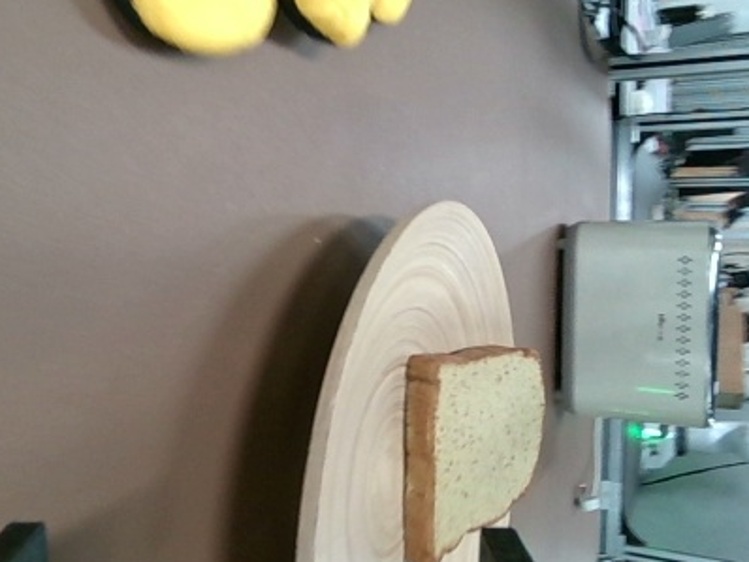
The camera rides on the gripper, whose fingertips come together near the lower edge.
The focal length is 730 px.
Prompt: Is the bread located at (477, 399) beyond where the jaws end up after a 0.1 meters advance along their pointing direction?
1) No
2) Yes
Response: 2) Yes

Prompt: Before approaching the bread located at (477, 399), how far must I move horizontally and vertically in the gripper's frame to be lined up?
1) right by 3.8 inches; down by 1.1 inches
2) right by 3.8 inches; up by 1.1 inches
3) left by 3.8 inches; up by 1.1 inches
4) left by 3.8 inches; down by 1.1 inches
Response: 1) right by 3.8 inches; down by 1.1 inches

